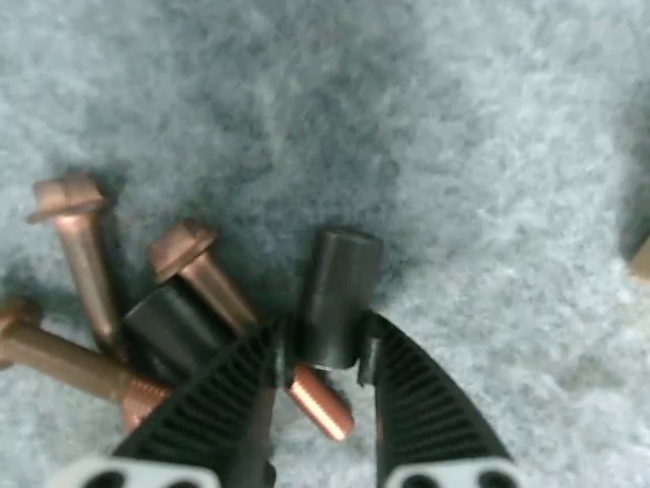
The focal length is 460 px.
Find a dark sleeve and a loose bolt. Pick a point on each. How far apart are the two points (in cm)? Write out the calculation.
Dark sleeve: pixel (337, 290), depth ≈ 11.0 cm
Loose bolt: pixel (82, 255), depth ≈ 11.5 cm
Difference in the image plane ≈ 6.4 cm
Depth difference = 11.5 − 11.0 = 0.5 cm
Total distance = √(difference in the image plane² + depth difference²) = √(6.4² + 0.5²) = 6.4 cm
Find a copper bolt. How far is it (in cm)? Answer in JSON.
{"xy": [208, 276], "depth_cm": 11.4}
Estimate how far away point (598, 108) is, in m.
0.12
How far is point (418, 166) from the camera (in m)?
0.12
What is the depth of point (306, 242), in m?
0.12
